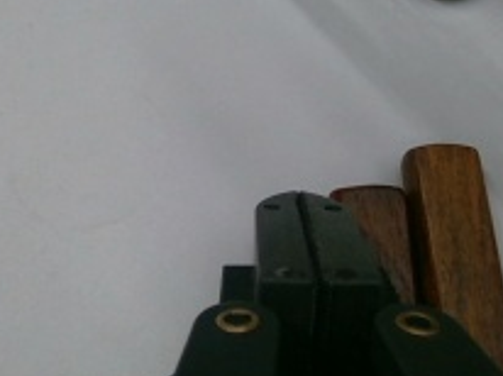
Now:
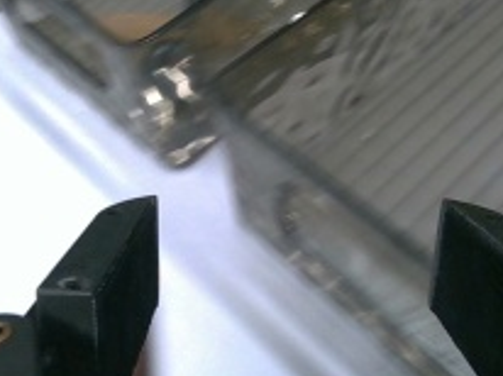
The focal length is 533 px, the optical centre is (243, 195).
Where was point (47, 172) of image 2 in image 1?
out of view
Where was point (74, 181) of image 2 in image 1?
out of view
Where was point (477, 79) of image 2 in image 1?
out of view
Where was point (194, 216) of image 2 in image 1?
[482, 82]
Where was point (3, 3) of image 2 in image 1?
out of view
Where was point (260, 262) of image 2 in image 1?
out of view
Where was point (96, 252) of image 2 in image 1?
on the gripper
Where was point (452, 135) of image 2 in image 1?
out of view
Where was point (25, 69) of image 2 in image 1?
out of view
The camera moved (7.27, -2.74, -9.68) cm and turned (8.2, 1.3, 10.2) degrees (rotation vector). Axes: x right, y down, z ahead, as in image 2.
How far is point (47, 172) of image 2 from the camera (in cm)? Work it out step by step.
In image 1: out of view, so can't triangulate
Depth by eye ≈ 25.3 cm
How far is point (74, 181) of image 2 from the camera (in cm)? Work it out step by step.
In image 1: out of view, so can't triangulate
Depth by eye ≈ 24.8 cm
